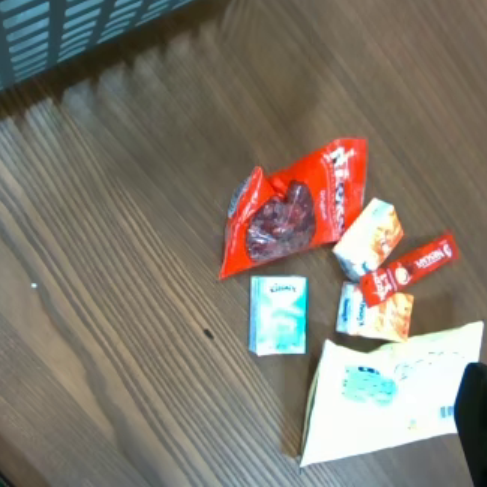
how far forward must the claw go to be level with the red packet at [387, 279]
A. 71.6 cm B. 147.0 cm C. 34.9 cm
C
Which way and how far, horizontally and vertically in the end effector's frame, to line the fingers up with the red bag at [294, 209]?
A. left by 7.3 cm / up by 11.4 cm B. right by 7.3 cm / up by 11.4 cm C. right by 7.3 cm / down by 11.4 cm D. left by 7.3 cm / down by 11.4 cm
C
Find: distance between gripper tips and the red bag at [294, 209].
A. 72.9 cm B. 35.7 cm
B
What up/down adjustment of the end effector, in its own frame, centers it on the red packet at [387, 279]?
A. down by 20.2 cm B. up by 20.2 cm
A
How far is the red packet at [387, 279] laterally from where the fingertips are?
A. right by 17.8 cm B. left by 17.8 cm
A
